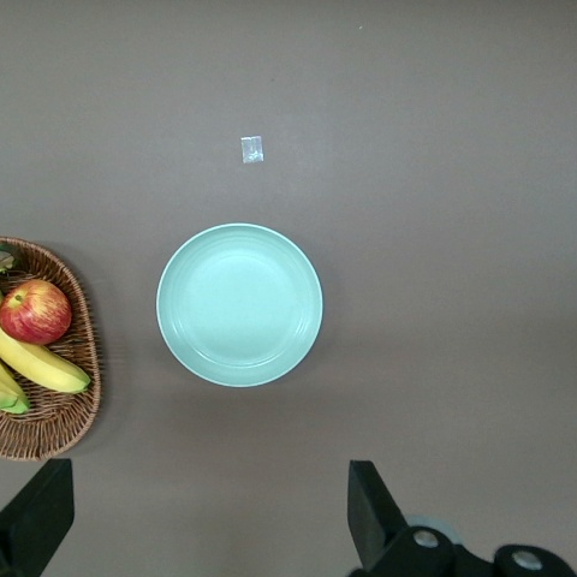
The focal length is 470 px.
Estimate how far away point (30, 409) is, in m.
0.59
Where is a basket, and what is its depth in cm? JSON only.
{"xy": [58, 420], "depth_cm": 59.1}
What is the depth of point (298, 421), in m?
0.59
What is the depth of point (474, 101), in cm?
54.0
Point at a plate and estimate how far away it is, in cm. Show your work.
Position in the image: (239, 289)
Endpoints: (156, 305), (322, 305)
Size in pixels = 322 - 156 = 166 px
Real size ~ 19.8 cm
Distance = focal length * real size / size in pixels = 470 * 19.8 / 166 = 56.1 cm
